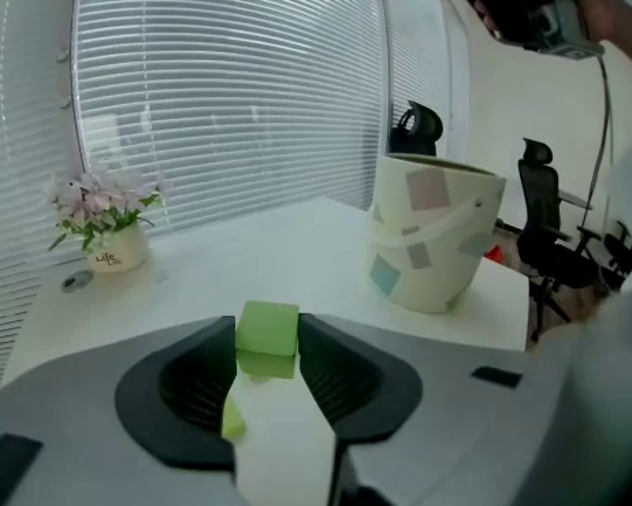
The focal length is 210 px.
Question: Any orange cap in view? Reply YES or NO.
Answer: NO

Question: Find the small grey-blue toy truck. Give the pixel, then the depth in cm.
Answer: The camera can't see the small grey-blue toy truck from here.

